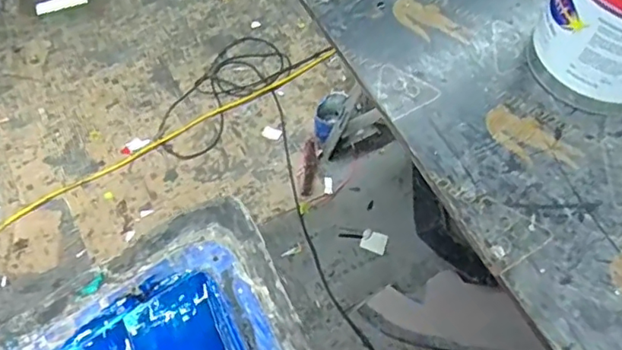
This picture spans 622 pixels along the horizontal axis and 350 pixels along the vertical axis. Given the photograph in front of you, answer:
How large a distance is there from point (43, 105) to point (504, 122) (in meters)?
1.484

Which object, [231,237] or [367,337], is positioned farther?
[367,337]

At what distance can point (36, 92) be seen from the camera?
168.4cm

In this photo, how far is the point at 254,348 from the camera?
53.4 centimetres

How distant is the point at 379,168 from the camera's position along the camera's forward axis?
158.3cm

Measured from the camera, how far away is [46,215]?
147.6 centimetres

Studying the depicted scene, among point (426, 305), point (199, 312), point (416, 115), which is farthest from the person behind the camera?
point (426, 305)

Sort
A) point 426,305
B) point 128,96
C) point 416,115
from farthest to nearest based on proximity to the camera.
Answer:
point 128,96
point 426,305
point 416,115

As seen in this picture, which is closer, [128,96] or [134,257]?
[134,257]

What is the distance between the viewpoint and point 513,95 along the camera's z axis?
0.639 m

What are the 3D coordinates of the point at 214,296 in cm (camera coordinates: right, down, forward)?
(-9.9, 12.4, 55.7)

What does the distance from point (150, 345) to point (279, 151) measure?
1.089 m

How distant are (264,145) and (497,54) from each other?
3.303ft

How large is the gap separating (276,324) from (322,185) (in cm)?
99.2

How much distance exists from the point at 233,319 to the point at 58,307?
0.607 feet

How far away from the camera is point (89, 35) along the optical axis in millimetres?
1831

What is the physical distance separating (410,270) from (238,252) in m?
0.941

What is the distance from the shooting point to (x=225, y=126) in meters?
1.659

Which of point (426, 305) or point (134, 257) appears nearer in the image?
point (134, 257)

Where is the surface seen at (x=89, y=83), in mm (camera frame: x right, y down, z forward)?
(-699, -289, 1719)

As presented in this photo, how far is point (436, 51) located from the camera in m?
0.674

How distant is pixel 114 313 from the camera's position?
0.551 m

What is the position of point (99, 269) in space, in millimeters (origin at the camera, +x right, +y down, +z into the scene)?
(-228, 102, 589)
